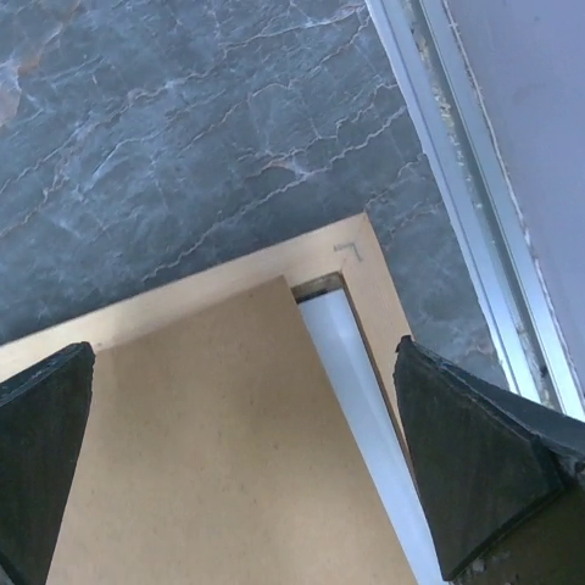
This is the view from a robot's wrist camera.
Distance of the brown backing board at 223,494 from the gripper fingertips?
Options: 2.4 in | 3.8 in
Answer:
2.4 in
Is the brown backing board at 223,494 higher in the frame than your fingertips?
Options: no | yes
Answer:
no
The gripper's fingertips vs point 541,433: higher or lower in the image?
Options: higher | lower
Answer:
higher
